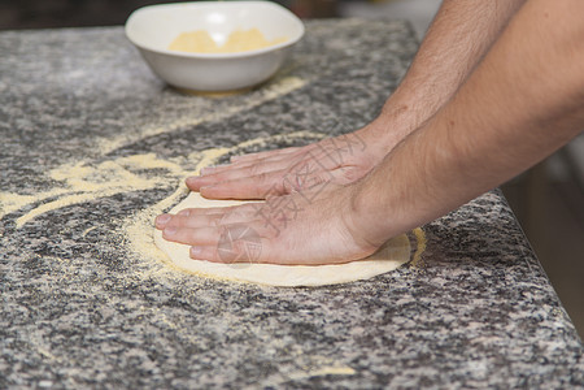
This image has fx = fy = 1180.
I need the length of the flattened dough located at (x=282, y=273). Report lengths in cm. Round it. 22 cm
